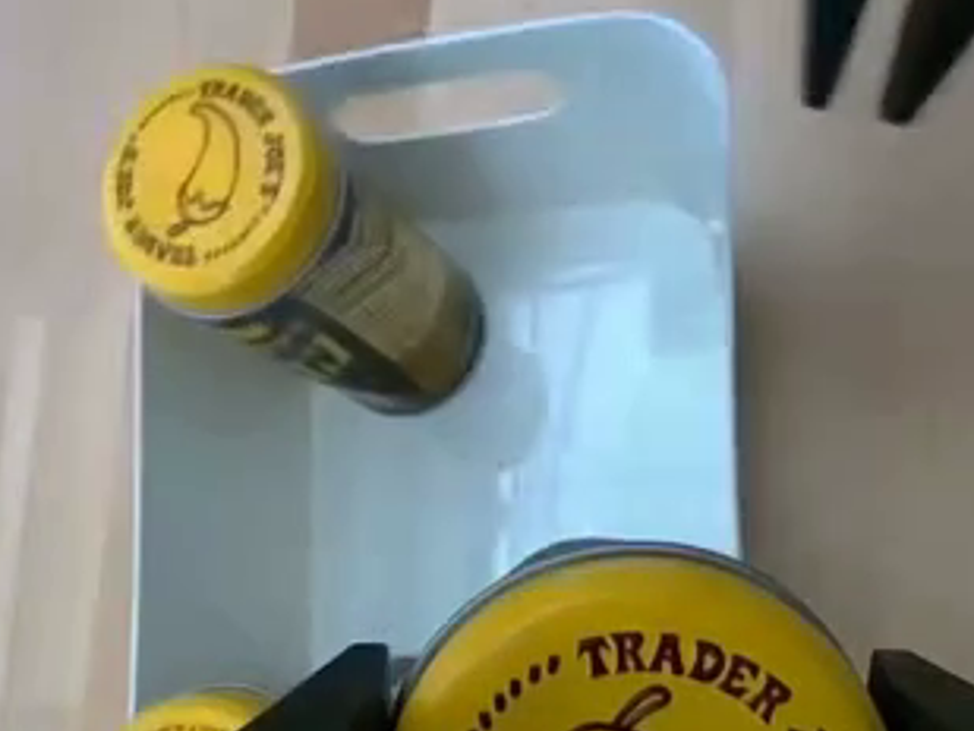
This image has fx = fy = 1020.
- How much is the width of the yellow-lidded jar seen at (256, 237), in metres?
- 0.040 metres.
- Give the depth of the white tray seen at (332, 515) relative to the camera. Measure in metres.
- 0.301 metres.
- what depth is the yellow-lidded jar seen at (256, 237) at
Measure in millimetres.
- 192 millimetres.
